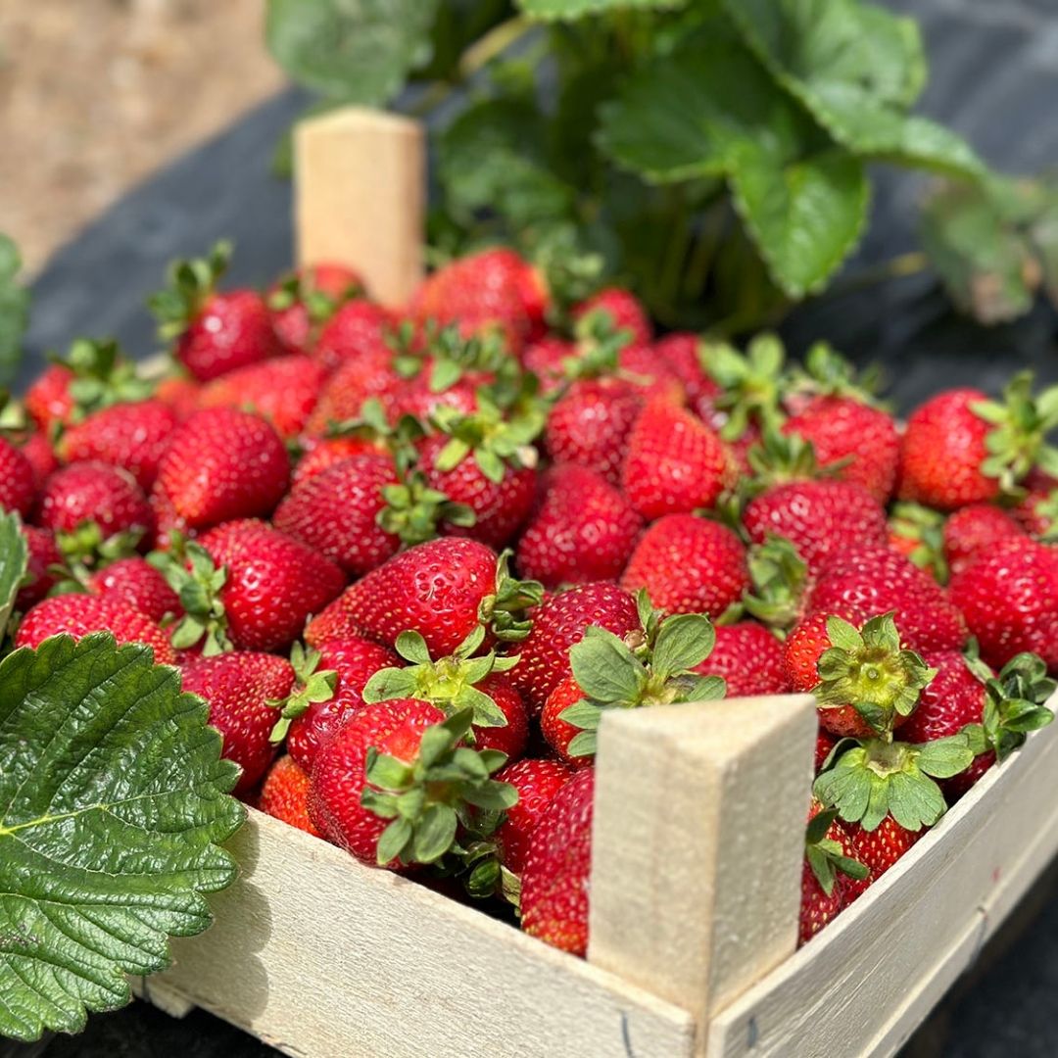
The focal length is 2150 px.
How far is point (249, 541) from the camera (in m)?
0.542
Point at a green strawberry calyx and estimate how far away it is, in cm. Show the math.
Position in the image: (639, 670)
Edge pixels: (558, 714), (715, 632)
Span in pixels = √((715 − 558)² + (714 − 632)²) = 177 px
Actual span ≈ 3.8 cm
Depth = focal length × actual span ÷ span in pixels = 2150 × 3.8 ÷ 177 = 46.2 cm
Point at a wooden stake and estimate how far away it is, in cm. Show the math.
Position in the image: (699, 844)
Edge pixels: (699, 1050), (725, 701)
Span in pixels = √((725 − 699)² + (1050 − 701)²) = 350 px
Actual span ≈ 6.7 cm
Depth = focal length × actual span ÷ span in pixels = 2150 × 6.7 ÷ 350 = 41.2 cm
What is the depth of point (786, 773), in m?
0.417
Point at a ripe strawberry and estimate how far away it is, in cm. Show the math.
Position in the image: (559, 868)
Edge pixels: (552, 943), (583, 768)
Span in pixels = √((583 − 552)² + (943 − 768)²) = 178 px
Actual span ≈ 3.7 cm
Depth = focal length × actual span ÷ span in pixels = 2150 × 3.7 ÷ 178 = 44.7 cm
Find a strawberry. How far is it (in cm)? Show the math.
Position in the image: (431, 598)
Edge pixels: (310, 623), (539, 585)
Span in pixels = √((539 − 310)² + (623 − 585)²) = 232 px
Actual span ≈ 5.4 cm
Depth = focal length × actual span ÷ span in pixels = 2150 × 5.4 ÷ 232 = 50.0 cm
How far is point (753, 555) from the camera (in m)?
0.568
